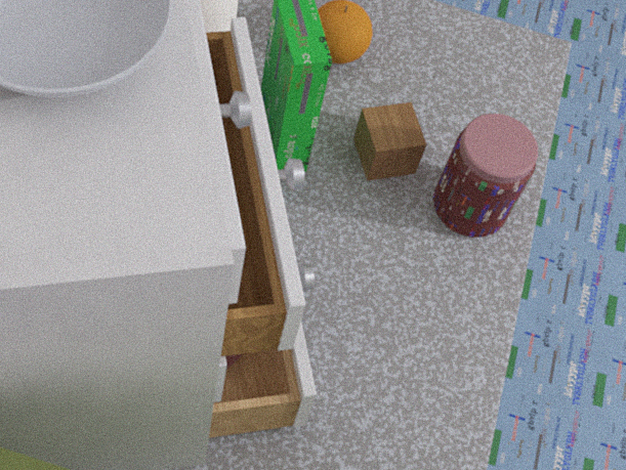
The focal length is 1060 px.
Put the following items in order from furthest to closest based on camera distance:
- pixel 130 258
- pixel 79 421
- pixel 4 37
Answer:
pixel 79 421 → pixel 4 37 → pixel 130 258

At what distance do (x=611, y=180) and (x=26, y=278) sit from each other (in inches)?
69.39

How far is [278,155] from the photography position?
44.82 inches

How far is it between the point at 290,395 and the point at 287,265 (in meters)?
0.212

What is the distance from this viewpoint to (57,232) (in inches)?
25.69

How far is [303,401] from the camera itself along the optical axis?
0.960 m

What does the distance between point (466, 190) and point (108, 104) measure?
0.493 meters

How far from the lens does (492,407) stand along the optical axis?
107.1cm

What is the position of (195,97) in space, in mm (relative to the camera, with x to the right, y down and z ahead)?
(-80, -93, 717)

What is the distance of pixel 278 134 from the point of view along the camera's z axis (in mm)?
1118

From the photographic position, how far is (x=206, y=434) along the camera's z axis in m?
0.929

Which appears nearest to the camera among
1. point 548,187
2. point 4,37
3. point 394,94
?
point 4,37

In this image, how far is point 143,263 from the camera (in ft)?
2.130

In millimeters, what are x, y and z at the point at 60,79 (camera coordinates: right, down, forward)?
(-168, -104, 705)

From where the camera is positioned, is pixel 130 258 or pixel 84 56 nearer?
pixel 130 258

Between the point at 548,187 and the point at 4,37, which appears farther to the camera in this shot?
the point at 548,187

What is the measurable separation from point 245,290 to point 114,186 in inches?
8.53

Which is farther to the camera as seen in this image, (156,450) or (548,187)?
(548,187)

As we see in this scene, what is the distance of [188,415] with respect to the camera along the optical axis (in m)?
0.878

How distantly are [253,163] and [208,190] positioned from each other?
171 millimetres

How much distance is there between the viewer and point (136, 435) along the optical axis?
2.943 feet

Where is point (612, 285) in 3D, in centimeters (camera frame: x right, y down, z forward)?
(58.6, 9.8, 207.5)

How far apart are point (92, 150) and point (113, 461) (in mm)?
366
